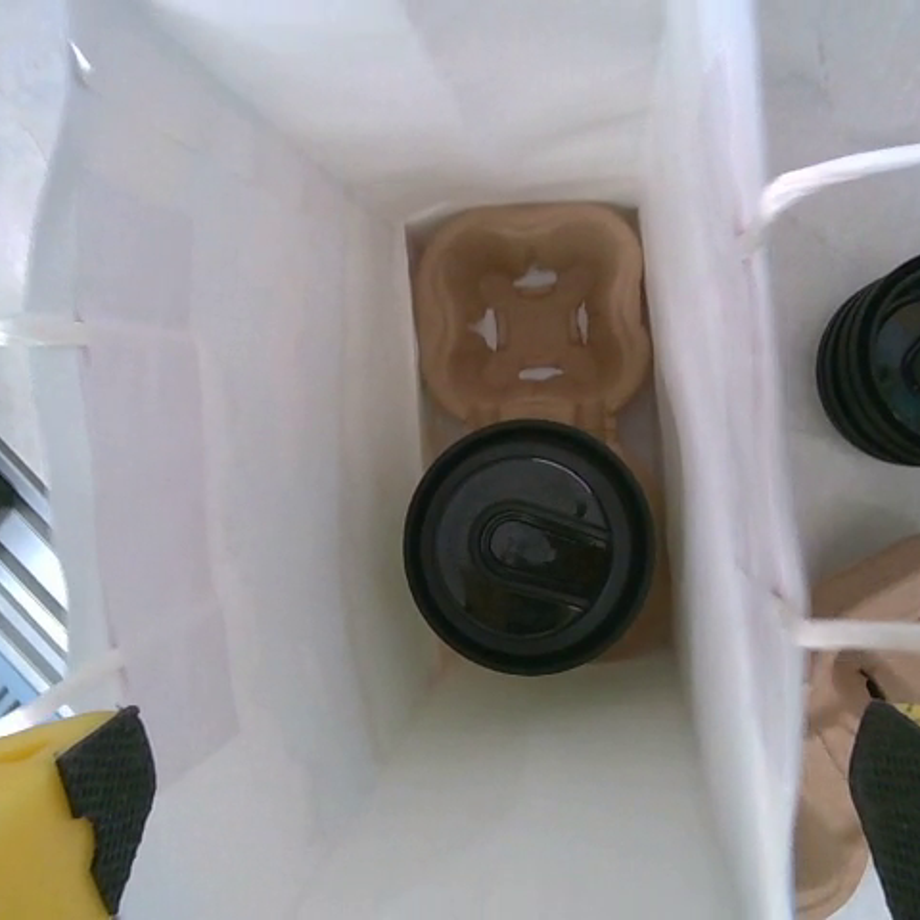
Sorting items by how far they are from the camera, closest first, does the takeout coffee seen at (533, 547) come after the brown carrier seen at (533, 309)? No.
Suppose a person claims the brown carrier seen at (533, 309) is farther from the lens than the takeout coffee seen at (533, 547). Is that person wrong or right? Right.
